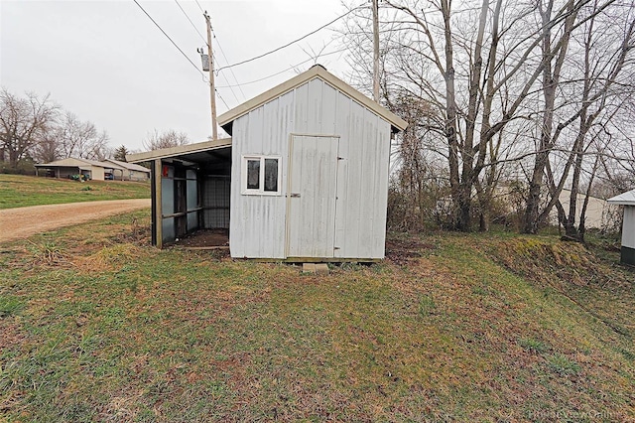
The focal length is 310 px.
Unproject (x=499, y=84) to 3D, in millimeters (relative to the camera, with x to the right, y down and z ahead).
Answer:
(6171, -4287, 10344)

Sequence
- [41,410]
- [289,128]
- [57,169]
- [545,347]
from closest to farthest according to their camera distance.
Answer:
[41,410]
[545,347]
[289,128]
[57,169]

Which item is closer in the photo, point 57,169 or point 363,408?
point 363,408

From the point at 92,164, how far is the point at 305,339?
138 ft

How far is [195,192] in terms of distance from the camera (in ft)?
32.3

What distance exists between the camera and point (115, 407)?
2396 millimetres

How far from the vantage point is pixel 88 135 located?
49062 millimetres

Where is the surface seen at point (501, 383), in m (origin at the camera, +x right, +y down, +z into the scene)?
(1.88, 1.76, 3.12)

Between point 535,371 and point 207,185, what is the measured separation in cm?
981

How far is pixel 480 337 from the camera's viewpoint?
3969 mm

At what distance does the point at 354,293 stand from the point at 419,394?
7.14 ft

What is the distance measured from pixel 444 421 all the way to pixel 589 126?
11428mm

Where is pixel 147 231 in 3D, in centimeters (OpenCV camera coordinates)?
(-474, 57, 851)

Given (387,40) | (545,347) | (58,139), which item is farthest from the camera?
(58,139)

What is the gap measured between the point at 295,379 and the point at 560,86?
11.9m

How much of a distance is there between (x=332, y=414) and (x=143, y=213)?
12.4 meters

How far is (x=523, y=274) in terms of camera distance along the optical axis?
7.63m

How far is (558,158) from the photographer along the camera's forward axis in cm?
1074

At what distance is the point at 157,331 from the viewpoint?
137 inches

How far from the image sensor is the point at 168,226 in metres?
7.77

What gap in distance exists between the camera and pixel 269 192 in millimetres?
6199

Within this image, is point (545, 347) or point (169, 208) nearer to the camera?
point (545, 347)

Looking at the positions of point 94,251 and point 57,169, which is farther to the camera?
point 57,169
